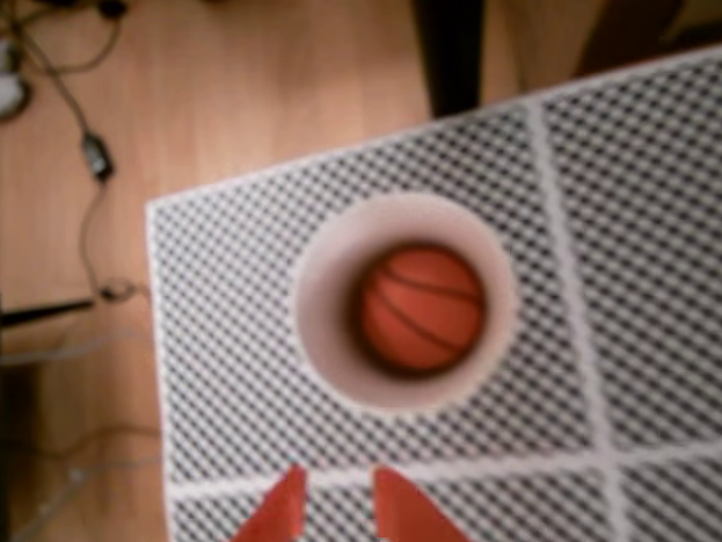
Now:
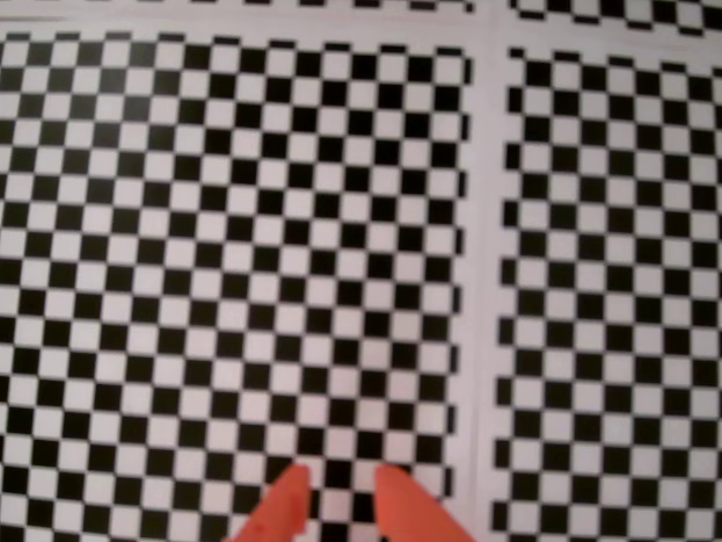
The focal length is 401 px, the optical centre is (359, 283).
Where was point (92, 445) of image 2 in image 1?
out of view
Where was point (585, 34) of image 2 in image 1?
[654, 449]
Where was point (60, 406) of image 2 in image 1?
out of view
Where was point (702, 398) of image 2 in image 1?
out of view
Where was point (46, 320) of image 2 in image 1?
out of view
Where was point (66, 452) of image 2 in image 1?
out of view
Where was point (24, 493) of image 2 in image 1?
out of view
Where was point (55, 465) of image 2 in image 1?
out of view
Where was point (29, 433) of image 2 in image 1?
out of view
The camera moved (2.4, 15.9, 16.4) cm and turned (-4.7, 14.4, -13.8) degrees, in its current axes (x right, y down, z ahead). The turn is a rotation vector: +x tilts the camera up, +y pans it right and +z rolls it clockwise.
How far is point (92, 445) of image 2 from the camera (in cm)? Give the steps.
Match in image 1: out of view, so can't triangulate
Depth ≈ 8.8 cm
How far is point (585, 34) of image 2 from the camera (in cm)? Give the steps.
Match in image 1: (654, 449)
Lens distortion: small
Corrected for the turn = (654, 449) rotated by (4.7, -14.4, 13.8) degrees = (480, 439)
Parallax in y = 439 - 34 = 405 px
Pixels from centre = 439 - 283 = 156 px
Depth = (focal length · move down - pixels from centre · move ahead) / parallax = (401 · 15.9 - 156 · 16.4) / 405 = (6375.9 - 2558.4) / 405 = 3817.5 / 405 = 9.4 cm
